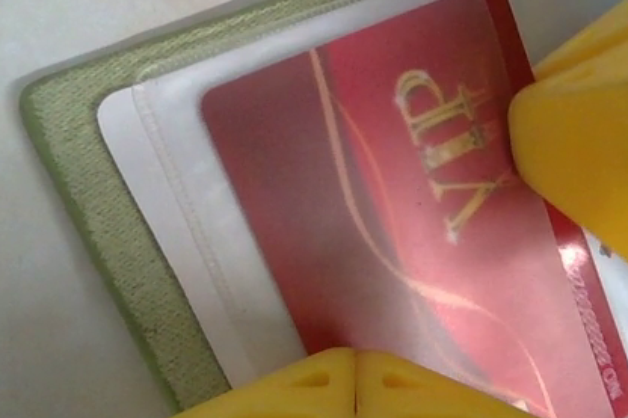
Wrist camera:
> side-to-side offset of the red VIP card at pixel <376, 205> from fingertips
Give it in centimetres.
right: 0.3
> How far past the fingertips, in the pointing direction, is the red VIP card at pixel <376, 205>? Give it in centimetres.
1.4
